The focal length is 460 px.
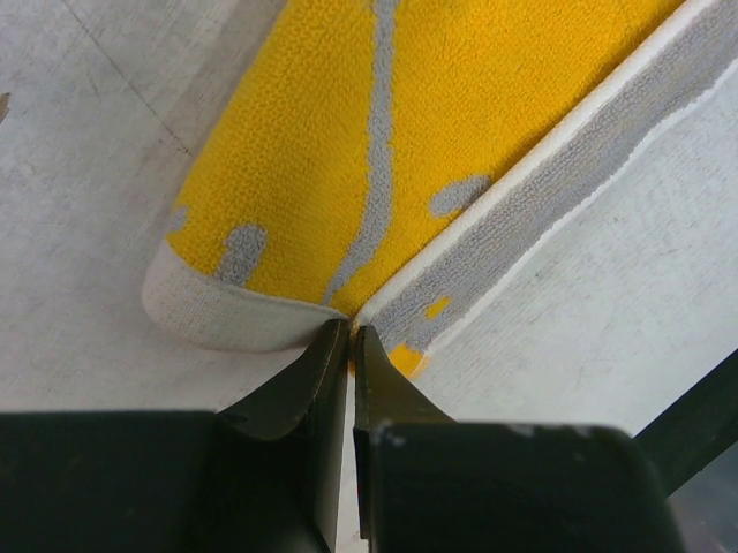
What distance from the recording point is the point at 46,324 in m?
0.121

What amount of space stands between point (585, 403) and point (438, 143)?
0.605 feet

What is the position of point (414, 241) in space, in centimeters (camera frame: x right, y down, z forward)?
(1.5, -1.3, 14.3)

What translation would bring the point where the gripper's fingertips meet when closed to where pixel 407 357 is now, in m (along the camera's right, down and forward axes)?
(0.020, 0.010, 0.015)

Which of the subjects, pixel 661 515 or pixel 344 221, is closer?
pixel 661 515

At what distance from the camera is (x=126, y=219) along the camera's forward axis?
114 mm

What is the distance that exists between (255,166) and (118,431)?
86 mm

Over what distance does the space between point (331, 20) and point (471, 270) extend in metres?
0.087

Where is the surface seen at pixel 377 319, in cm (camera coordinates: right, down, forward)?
(0.4, 1.3, 15.0)

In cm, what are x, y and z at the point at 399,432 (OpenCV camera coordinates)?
(0.2, 1.1, 3.4)

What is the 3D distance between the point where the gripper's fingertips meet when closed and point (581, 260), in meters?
0.100

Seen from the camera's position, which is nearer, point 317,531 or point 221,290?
point 317,531

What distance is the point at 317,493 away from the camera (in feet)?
0.217

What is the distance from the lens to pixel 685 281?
0.214 meters

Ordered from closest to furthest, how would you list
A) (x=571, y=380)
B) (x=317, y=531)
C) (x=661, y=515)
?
(x=661, y=515)
(x=317, y=531)
(x=571, y=380)

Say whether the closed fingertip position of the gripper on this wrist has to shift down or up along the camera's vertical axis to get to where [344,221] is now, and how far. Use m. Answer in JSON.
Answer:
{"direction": "up", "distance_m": 0.034}

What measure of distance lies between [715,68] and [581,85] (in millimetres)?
48

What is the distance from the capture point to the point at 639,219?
0.180m

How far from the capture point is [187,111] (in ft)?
0.346

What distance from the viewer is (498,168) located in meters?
0.140

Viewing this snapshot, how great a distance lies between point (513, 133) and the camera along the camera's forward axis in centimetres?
13.5

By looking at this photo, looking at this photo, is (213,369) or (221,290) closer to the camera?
(221,290)

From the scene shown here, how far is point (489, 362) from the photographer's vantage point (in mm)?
195

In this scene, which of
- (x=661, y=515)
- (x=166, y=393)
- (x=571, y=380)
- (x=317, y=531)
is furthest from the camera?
(x=571, y=380)

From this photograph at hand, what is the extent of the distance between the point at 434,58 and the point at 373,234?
0.165 feet

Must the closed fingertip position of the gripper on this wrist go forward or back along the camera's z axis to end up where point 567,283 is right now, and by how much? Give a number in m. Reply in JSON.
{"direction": "forward", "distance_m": 0.036}
